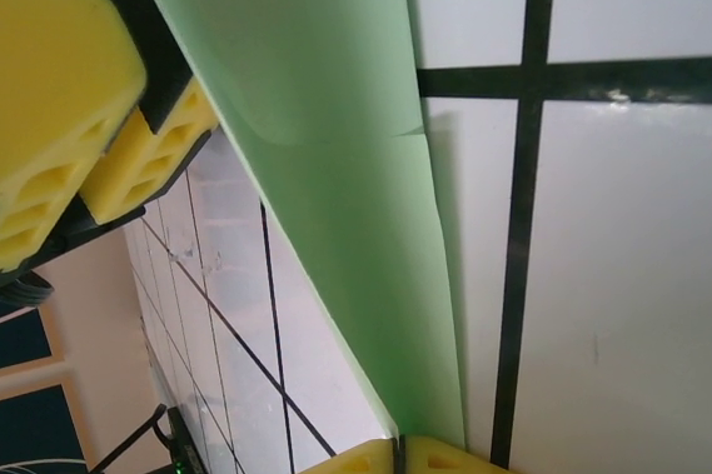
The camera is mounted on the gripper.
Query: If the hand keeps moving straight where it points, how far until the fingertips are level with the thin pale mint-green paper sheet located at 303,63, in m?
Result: 0.010
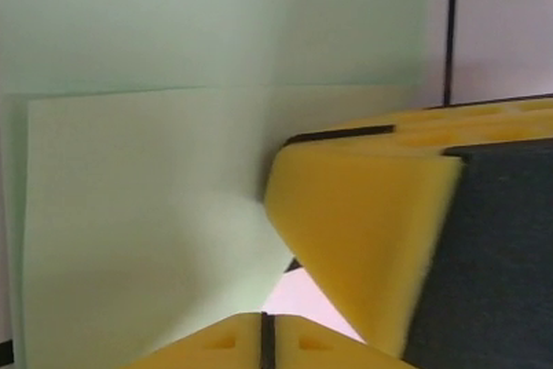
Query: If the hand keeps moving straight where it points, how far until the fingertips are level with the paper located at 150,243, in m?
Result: 0.010
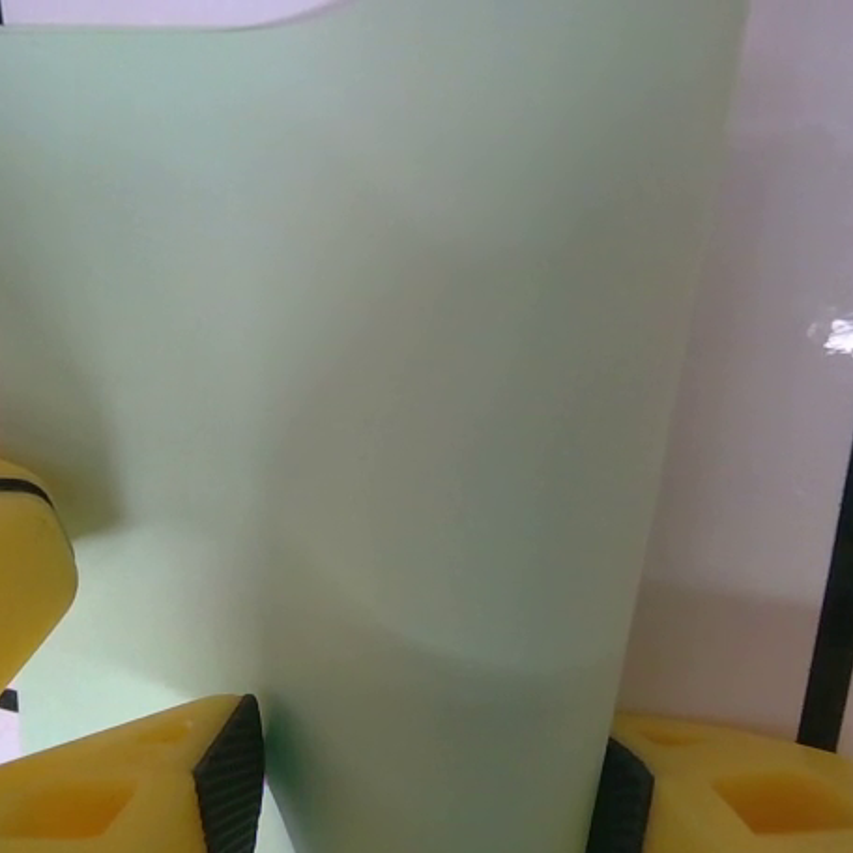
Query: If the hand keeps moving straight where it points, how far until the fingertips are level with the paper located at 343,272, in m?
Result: 0.005
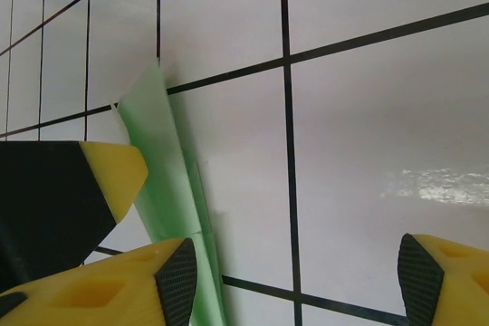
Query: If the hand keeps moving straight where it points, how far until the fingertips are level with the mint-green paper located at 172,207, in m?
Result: 0.088
